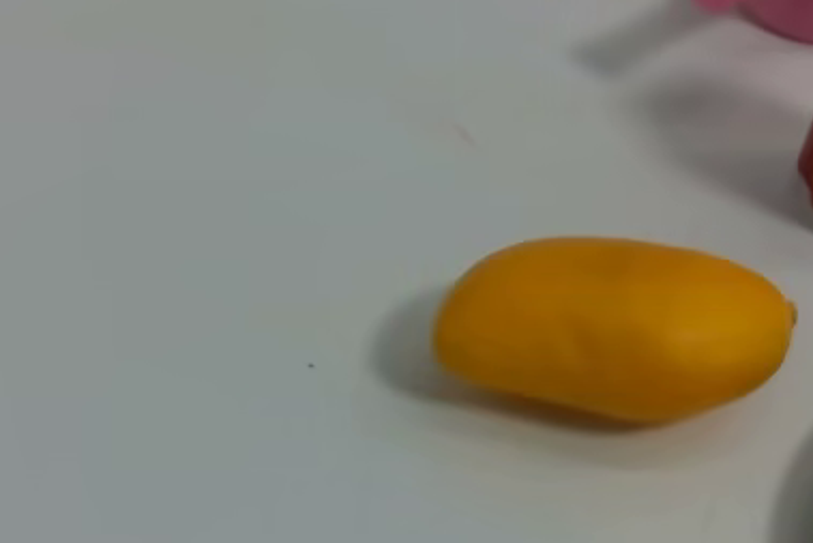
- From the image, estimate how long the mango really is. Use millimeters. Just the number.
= 120
